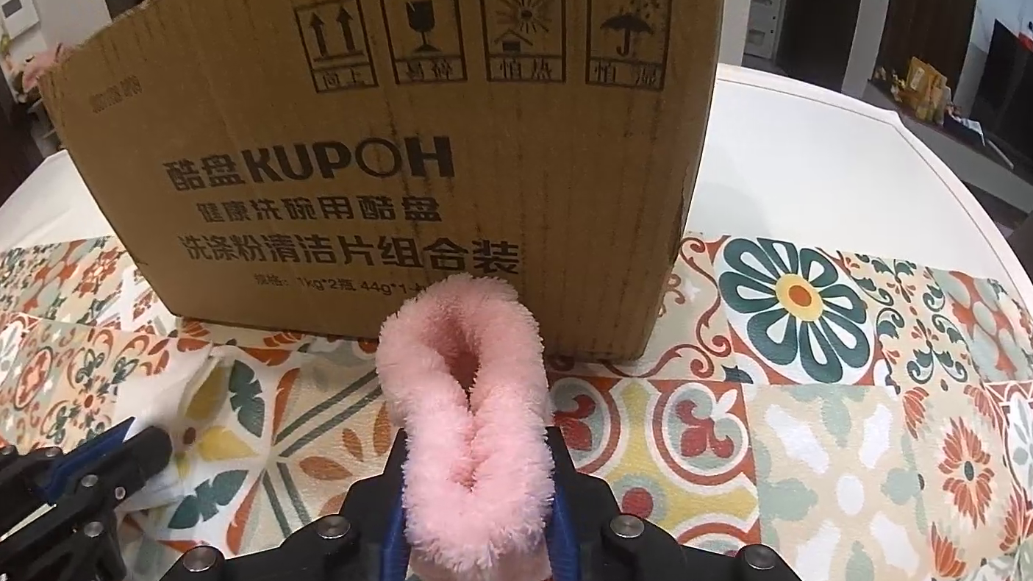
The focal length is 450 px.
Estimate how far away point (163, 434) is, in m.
0.146
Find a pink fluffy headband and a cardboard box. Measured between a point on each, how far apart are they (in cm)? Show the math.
Pink fluffy headband: at (466, 434), depth ~ 9.9 cm
Cardboard box: at (411, 147), depth ~ 10.4 cm
Gap across the image ~ 6.9 cm
Depth gap = 10.4 - 9.9 = 0.5 cm
Total distance = sqrt(gap across the image**2 + depth gap**2) = sqrt(6.9**2 + 0.5**2) = 6.9 cm
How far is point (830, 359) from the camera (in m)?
0.155
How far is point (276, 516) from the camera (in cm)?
13.9
